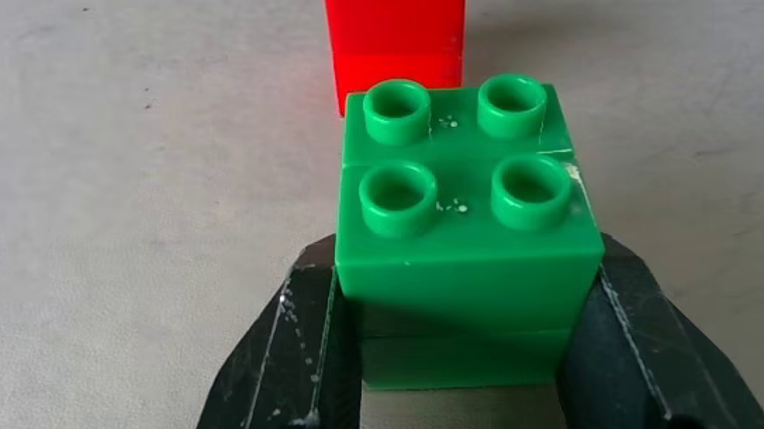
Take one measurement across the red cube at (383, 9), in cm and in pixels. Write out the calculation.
Actual size ≈ 3.0 cm
Endpoints: (326, 14), (464, 3)
Size in the image = √((464 − 326)² + (14 − 3)²) = 138 px
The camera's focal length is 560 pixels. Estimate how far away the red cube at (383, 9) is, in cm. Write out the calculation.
Distance from the camera = focal length × actual size / size in the image = 560 × 3.0 / 138 = 12.2 cm
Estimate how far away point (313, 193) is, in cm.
12.0
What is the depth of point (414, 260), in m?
0.07
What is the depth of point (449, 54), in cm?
13.1
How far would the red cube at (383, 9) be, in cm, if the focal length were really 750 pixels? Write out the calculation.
Distance from the camera = focal length × actual size / size in the image = 750 × 3.0 / 138 = 16.3 cm
